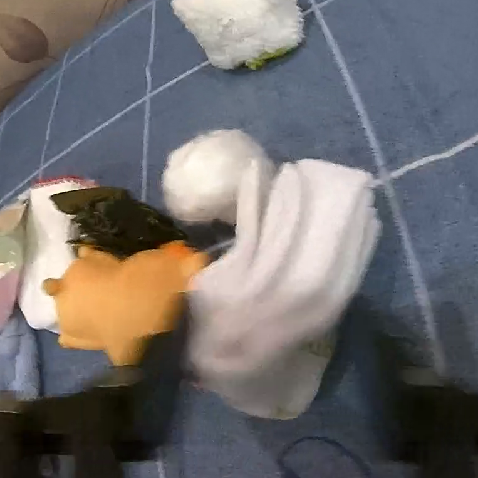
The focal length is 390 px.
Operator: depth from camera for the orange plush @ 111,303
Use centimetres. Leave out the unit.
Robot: 13.4
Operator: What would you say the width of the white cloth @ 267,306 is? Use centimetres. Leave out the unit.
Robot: 3.9
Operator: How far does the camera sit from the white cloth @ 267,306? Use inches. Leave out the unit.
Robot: 4.0
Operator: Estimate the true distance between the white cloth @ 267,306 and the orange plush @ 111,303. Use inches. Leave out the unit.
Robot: 2.7
